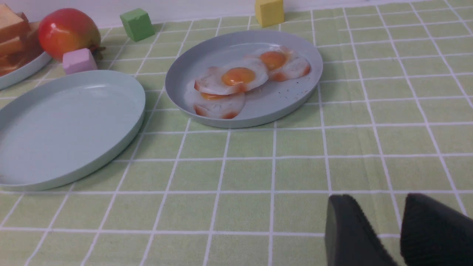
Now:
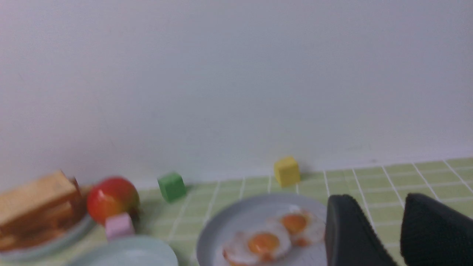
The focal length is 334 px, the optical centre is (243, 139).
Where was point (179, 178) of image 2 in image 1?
[145, 14]
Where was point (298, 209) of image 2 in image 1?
[279, 47]
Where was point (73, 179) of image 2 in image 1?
[21, 14]
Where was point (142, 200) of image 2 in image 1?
[104, 37]
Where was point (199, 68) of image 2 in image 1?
out of view
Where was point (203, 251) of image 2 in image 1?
[173, 85]
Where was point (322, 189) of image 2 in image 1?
[307, 29]
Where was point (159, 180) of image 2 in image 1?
[122, 16]
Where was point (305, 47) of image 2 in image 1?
out of view
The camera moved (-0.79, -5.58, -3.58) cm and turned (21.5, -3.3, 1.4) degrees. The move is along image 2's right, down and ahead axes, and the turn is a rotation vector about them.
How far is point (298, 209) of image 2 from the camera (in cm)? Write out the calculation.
Same point in image 1: (279, 47)
Lens distortion: small
With the camera's turn undone = (279, 47) rotated by (-21.5, 3.3, -1.4) degrees = (297, 173)
Disparity in y = 173 - 209 = -36 px
Pixels from centre = 173 - 139 = 34 px
Depth = (focal length · move down - pixels from centre · move ahead) / disparity = (334 · (-5.58) - 34 · (-3.58)) / (-36) = (-1863.72 - (-121.72)) / (-36) = -1742 / (-36) = 48.4 cm
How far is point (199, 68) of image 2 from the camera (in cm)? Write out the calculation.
Same point in image 1: out of view, so can't triangulate
Depth ≈ 56.3 cm
